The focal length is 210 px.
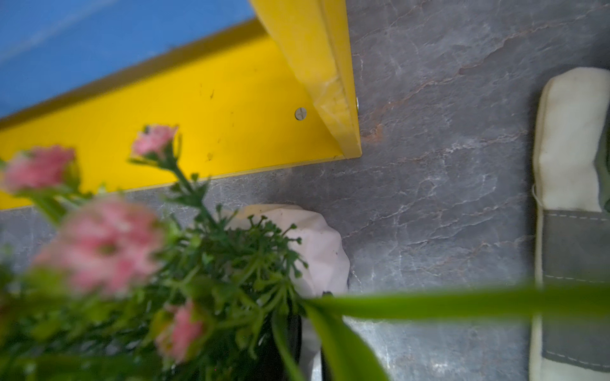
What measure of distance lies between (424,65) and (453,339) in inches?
6.78

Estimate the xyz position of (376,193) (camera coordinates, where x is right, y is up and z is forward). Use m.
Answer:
(0.051, -0.006, 0.156)

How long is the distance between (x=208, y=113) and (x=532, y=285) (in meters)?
0.257

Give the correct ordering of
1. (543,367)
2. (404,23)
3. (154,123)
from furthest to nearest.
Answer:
1. (154,123)
2. (404,23)
3. (543,367)

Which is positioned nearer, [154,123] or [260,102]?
[260,102]

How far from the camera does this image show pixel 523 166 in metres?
0.131

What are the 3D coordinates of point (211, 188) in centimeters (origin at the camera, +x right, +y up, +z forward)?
(-9.0, -0.3, 20.1)

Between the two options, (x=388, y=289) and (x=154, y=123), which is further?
(x=154, y=123)

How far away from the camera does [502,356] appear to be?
0.417ft

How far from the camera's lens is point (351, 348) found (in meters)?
0.063

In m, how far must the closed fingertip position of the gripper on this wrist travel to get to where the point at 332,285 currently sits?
0.042

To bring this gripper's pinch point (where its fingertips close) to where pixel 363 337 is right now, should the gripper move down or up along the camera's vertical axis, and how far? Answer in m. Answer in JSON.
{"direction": "down", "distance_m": 0.049}

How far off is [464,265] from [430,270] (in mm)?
20

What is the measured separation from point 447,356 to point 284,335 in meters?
0.128

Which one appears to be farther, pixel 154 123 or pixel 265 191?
pixel 154 123

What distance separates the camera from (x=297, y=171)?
0.578ft

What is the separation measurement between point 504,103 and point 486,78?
19mm

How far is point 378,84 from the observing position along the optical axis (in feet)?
0.531

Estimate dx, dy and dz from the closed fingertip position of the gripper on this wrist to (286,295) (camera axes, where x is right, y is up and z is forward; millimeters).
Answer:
(-9, 9, -8)

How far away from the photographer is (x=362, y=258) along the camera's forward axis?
0.509ft

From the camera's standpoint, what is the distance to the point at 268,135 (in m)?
0.174

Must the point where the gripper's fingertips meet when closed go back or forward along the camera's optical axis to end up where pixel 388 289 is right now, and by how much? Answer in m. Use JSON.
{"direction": "forward", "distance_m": 0.054}

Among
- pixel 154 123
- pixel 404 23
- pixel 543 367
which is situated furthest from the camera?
pixel 154 123

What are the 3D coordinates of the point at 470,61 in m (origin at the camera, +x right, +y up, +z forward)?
(0.111, 0.078, 0.145)

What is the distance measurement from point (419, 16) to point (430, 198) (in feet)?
0.410

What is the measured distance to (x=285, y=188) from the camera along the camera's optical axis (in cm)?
17.8

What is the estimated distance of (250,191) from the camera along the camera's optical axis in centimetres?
18.8
